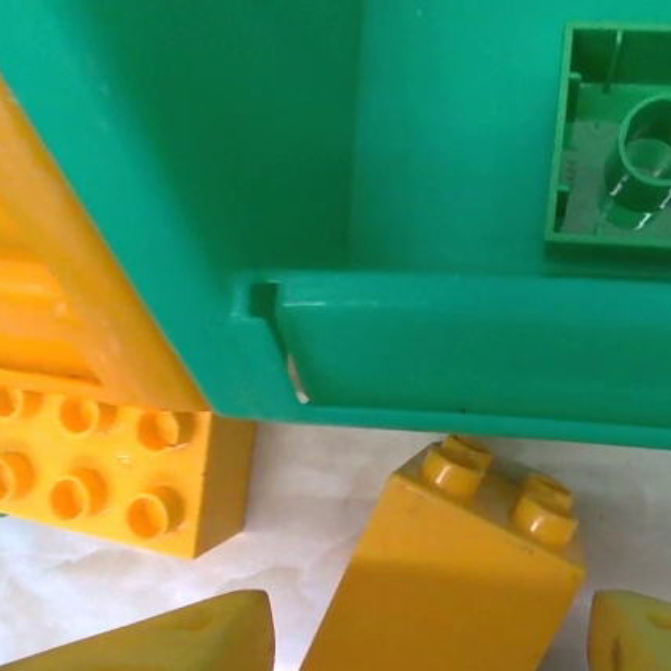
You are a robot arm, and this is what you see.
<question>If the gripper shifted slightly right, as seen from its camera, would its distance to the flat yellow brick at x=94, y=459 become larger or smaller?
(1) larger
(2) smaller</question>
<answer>1</answer>
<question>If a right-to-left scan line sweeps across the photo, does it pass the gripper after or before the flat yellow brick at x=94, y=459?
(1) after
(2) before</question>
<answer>2</answer>
